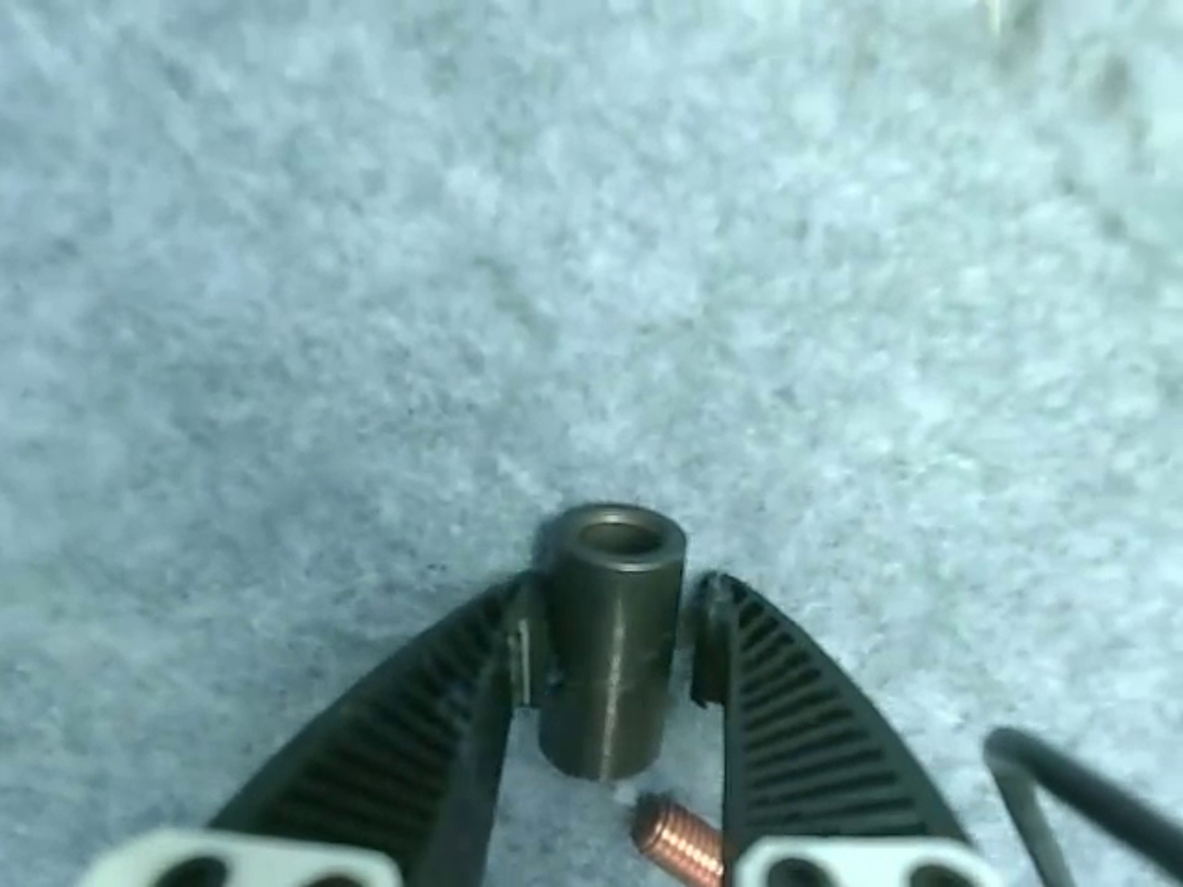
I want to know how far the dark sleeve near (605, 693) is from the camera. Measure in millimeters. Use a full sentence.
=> The dark sleeve near (605, 693) is at a depth of 109 millimeters.
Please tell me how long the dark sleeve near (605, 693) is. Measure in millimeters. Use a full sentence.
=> Tip to tip, the dark sleeve near (605, 693) measures about 39 millimeters.
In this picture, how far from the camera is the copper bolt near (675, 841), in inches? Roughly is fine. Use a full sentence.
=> From where the picture was taken, the copper bolt near (675, 841) is about 5 inches away.
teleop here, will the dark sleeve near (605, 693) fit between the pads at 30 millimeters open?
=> yes
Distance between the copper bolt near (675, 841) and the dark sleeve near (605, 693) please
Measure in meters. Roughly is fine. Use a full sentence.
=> The copper bolt near (675, 841) and the dark sleeve near (605, 693) are 0.04 meters apart.
